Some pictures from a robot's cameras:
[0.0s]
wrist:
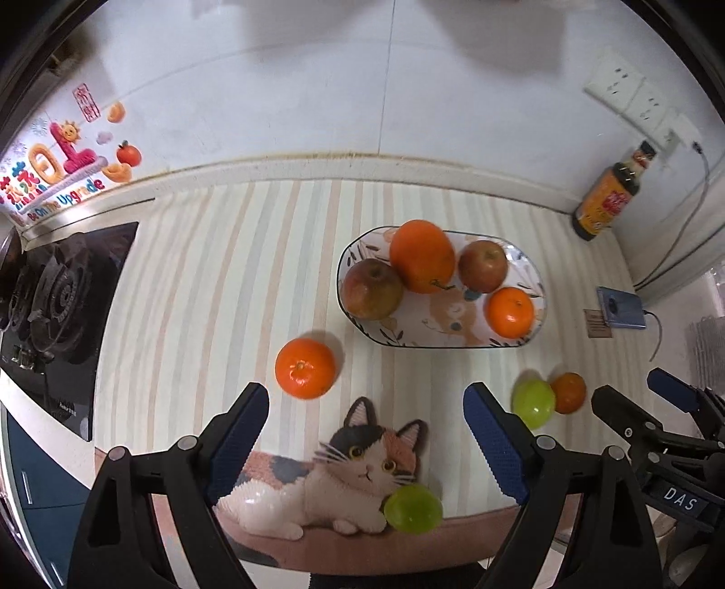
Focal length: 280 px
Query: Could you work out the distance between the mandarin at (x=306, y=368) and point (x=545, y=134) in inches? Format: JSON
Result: {"estimate_in": 17.9}
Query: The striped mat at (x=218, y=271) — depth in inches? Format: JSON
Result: {"estimate_in": 13.5}
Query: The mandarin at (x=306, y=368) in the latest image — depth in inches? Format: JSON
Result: {"estimate_in": 10.1}
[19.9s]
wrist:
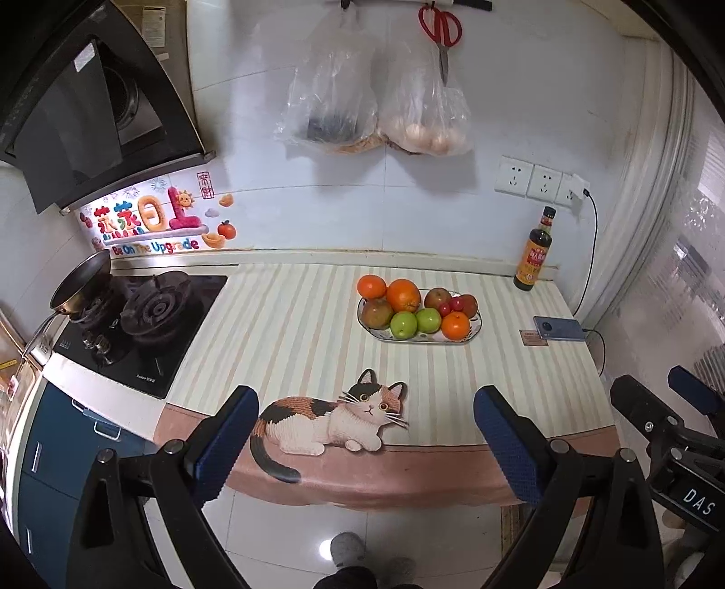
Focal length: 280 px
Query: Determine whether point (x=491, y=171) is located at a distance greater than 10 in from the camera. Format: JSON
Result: {"estimate": true}
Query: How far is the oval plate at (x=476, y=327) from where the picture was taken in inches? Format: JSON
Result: {"estimate_in": 22.3}
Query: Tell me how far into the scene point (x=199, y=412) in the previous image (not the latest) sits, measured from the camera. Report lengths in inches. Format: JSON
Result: {"estimate_in": 10.8}
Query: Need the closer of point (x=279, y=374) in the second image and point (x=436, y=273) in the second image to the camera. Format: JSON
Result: {"estimate": "point (x=279, y=374) in the second image"}
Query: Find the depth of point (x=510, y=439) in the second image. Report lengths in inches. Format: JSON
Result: {"estimate_in": 3.1}
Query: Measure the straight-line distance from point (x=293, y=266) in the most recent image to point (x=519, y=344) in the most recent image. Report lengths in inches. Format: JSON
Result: {"estimate_in": 24.5}
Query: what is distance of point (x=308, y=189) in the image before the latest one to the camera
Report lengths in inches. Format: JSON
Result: {"estimate_in": 15.8}
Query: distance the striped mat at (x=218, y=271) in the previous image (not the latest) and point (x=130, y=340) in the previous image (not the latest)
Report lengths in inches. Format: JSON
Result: {"estimate_in": 7.0}
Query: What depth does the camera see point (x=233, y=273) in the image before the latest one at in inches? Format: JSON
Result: {"estimate_in": 13.5}
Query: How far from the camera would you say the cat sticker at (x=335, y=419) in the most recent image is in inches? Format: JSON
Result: {"estimate_in": 17.9}
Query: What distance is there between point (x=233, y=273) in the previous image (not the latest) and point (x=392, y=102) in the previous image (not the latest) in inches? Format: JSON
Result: {"estimate_in": 12.2}
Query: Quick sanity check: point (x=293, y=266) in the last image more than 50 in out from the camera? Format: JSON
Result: {"estimate": false}
